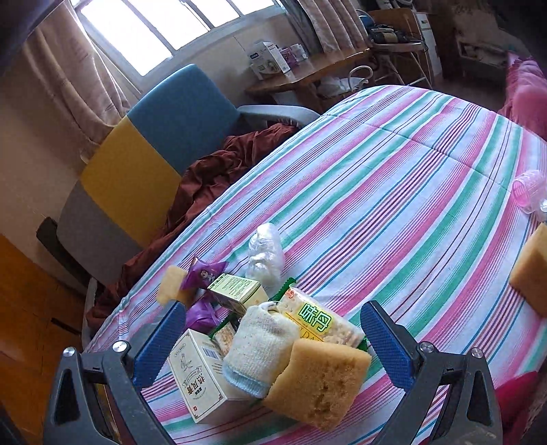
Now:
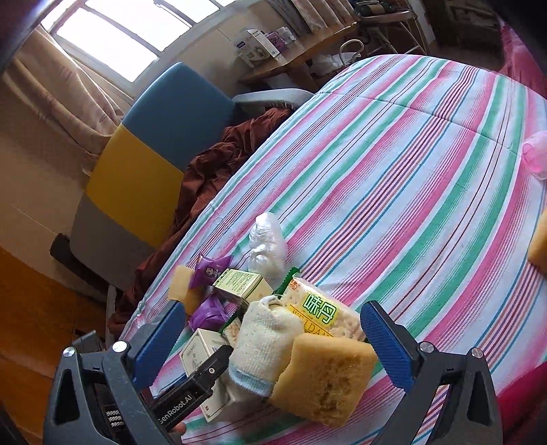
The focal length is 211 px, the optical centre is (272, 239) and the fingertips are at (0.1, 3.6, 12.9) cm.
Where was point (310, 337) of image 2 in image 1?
[308, 341]
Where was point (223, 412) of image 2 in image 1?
[212, 413]
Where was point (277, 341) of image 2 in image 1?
[276, 344]
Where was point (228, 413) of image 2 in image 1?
[217, 415]
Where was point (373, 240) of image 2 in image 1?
[367, 259]
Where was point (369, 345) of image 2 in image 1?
[363, 351]
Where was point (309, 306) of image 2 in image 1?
[304, 314]
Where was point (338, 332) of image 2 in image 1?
[332, 340]
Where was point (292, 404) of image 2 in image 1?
[287, 406]
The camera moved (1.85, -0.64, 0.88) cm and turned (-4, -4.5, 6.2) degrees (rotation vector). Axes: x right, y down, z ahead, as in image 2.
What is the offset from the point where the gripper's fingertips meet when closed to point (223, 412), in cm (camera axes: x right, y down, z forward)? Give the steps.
Match in image 1: (212, 413)
Lens distortion: too large to triangulate
Estimated depth ≈ 14.0 cm
Right of the camera ≈ -4.4 cm
Down from the camera ≈ 15.7 cm
From the fingertips = (right, down, depth) - fingertips = (-4.4, 15.7, 14.0) - (0.1, 3.6, 12.9) = (-4.5, 12.1, 1.1) cm
Between the fingers? no
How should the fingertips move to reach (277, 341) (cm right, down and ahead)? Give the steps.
Match in image 1: (276, 344)
Lens distortion: small
With the camera's turn undone = (276, 344) rotated by (4, 4.5, -6.2) degrees = (303, 325)
Parallax in x = 303 - 277 = 26 px
Pixels from centre = 303 - 272 = 31 px
Depth = (focal length × move right - pixels from centre × move ahead) / parallax = (211 × 1.85 - 31 × 0.88) / 26 = (390.35 - 27.28) / 26 = 363.07 / 26 = 14.0 cm
Right of the camera ≈ 0.4 cm
Down from the camera ≈ 7.3 cm
From the fingertips = (right, down, depth) - fingertips = (0.4, 7.3, 14.0) - (0.1, 3.6, 12.9) = (0.3, 3.7, 1.1) cm
Between the fingers? no
